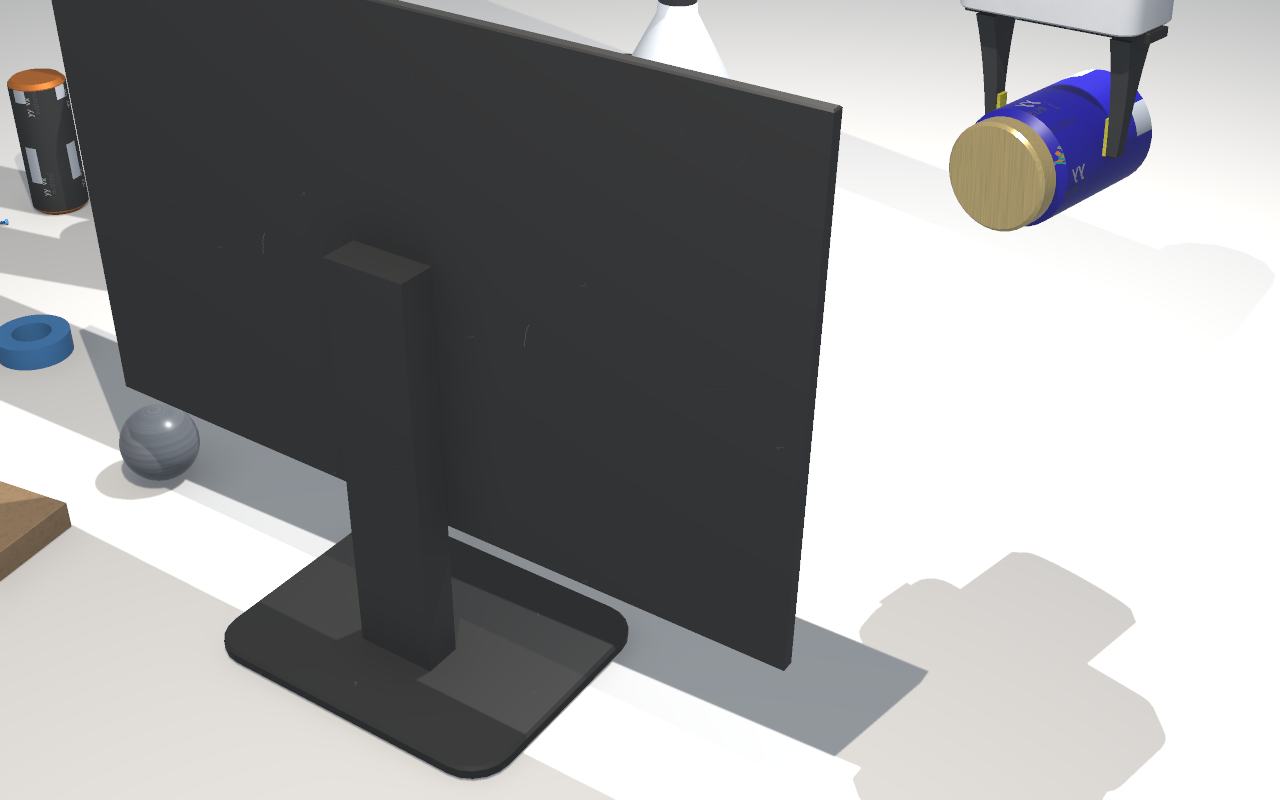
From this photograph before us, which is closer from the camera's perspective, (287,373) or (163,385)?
(287,373)

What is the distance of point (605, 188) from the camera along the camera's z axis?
2.372 feet

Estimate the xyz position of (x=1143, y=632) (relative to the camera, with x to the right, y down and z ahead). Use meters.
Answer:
(0.330, 0.152, 0.995)

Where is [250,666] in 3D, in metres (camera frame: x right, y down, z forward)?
(-0.243, 0.166, 0.946)

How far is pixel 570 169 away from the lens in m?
0.73

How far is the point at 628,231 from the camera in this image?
0.73m

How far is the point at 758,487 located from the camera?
2.476 ft

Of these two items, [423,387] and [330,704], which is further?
[330,704]

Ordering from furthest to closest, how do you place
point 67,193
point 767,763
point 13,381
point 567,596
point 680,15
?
point 67,193 → point 13,381 → point 680,15 → point 567,596 → point 767,763

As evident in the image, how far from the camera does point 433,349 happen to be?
836mm

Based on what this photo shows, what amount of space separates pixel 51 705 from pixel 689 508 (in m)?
0.43

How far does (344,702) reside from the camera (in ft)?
3.00

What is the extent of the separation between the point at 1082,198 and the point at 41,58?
1.43 meters

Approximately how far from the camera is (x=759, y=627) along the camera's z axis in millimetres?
799

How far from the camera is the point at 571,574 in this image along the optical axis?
864 millimetres

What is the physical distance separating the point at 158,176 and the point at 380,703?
1.126 ft

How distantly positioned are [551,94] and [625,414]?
6.67 inches
